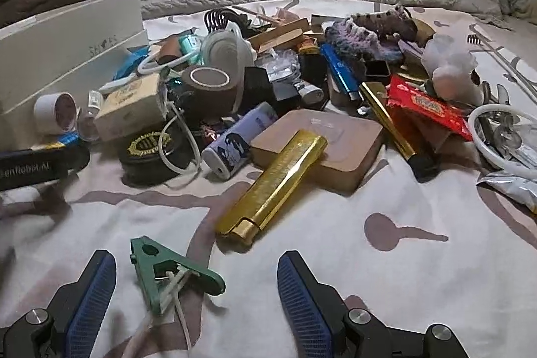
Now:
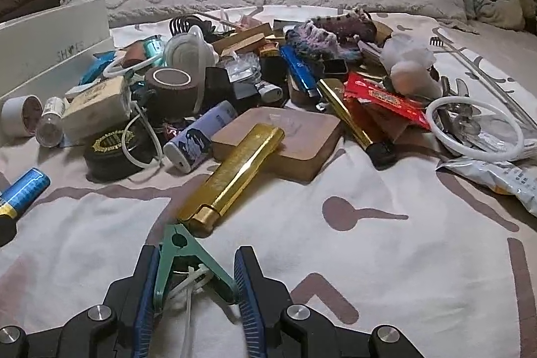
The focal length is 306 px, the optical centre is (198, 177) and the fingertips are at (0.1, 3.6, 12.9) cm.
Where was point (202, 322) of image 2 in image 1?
[237, 341]
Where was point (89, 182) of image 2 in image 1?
[125, 186]
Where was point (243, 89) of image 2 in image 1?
[282, 90]
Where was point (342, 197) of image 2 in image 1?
[384, 214]
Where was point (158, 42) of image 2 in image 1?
[193, 37]
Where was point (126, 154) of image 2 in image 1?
[163, 159]
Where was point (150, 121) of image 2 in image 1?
[187, 123]
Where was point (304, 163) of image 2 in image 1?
[346, 174]
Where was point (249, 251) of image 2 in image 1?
[297, 256]
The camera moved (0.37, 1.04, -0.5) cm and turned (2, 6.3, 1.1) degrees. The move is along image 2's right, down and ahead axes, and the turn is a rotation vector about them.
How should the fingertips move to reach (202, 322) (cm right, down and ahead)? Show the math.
Same point in image 1: (237, 341)
Lens distortion: too large to triangulate
Estimated depth ≈ 10.5 cm
Right of the camera ≈ 0.2 cm
Down from the camera ≈ 5.4 cm
Offset = (right, down, depth) − fingertips = (0.2, 5.4, 10.5) − (0.1, 3.6, 12.9) = (0.1, 1.8, -2.4) cm
If I closed now, would that point be between the fingertips? maybe
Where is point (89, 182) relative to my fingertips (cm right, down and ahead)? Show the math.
Same point in image 1: (125, 186)
Lens distortion: small
With the camera's turn undone = (125, 186) rotated by (-2, -6.3, -1.1) degrees = (88, 199)
Parallax in y = 199 − 182 = 17 px
Pixels from centre = 199 − 177 = 22 px
Depth = (focal length × move down − pixels from centre × move ahead) / parallax = (306 × 1.04 − 22 × (-0.5)) / 17 = (318.24 − (-11)) / 17 = 329.24 / 17 = 19.4 cm
Right of the camera ≈ -7.2 cm
Down from the camera ≈ 0.3 cm
Offset = (right, down, depth) − fingertips = (-7.2, 0.3, 19.4) − (0.1, 3.6, 12.9) = (-7.3, -3.3, 6.5) cm
If I closed now, would that point be between the fingertips? no
